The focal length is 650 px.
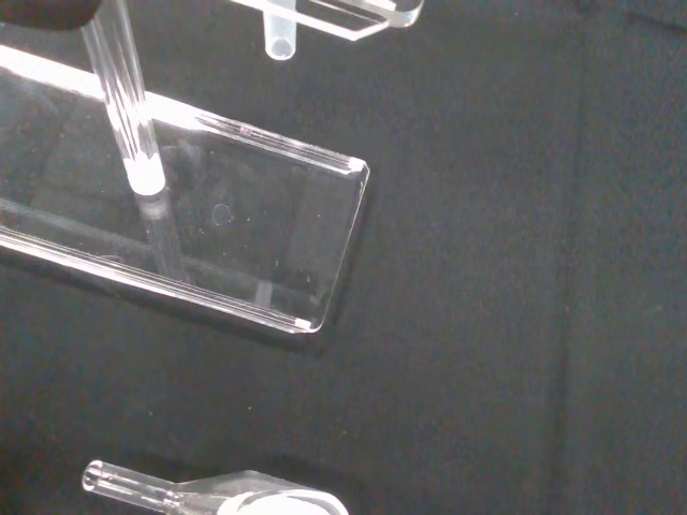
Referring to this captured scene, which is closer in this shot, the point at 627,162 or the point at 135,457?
the point at 135,457

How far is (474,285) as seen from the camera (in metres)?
0.321

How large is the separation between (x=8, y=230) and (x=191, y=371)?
10.6cm

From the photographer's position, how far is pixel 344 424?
28.4cm

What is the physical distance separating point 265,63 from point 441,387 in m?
0.195

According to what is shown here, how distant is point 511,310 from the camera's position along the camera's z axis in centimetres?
31.9

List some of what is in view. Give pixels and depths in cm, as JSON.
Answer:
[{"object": "scoop", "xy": [216, 497], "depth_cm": 25.2}]

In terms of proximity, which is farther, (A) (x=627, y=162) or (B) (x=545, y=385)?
(A) (x=627, y=162)

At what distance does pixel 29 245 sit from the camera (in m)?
0.295

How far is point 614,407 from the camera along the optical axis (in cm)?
30.6

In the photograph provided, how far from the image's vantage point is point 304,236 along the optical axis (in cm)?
31.7

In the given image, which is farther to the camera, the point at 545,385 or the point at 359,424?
the point at 545,385

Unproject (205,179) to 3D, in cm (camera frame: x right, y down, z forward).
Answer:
(-6.9, -3.9, 32.1)

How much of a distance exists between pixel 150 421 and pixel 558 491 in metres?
0.177

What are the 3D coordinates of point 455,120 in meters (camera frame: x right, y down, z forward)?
(0.060, -0.076, 0.360)

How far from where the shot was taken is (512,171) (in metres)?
0.352

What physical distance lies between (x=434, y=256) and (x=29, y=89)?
21.6 centimetres

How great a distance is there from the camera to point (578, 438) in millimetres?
298
